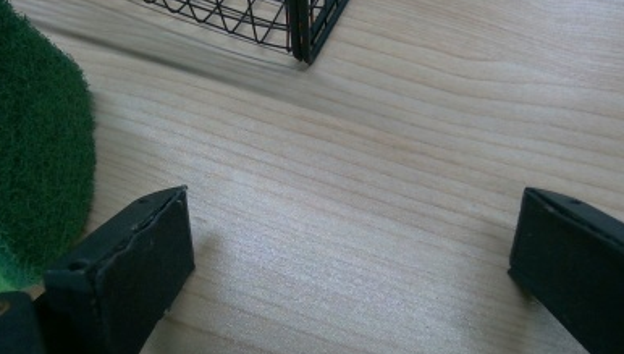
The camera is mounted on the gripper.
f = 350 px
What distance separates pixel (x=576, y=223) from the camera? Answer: 66 mm
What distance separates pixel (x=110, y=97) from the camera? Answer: 128 mm
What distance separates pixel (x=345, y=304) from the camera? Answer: 93 mm
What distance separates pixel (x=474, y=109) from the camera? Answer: 121 mm
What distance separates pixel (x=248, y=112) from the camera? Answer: 123 mm
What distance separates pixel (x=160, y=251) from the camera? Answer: 73 mm
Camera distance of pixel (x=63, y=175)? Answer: 99 mm
